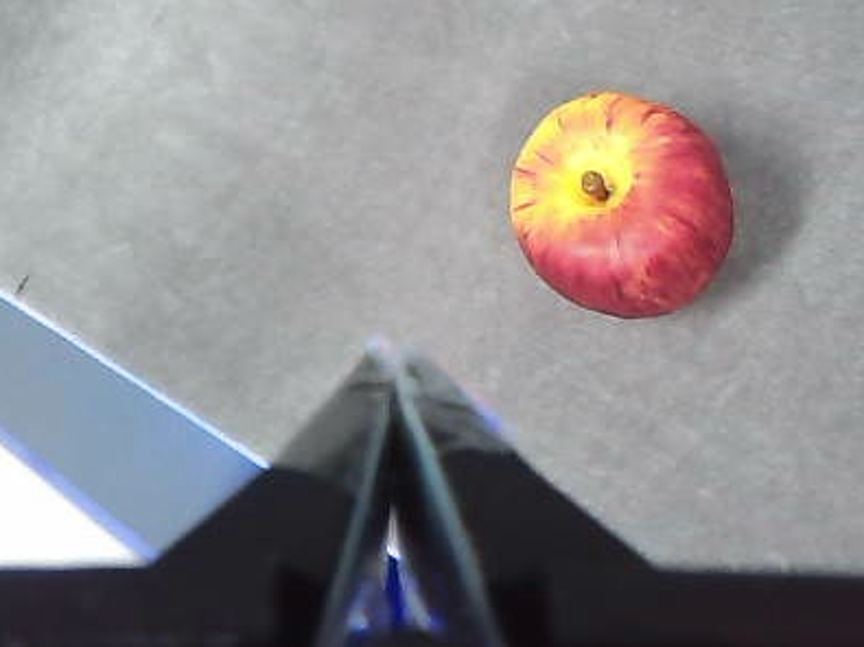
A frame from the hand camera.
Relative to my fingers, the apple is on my right.
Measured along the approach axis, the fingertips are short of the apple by 16.2 cm.
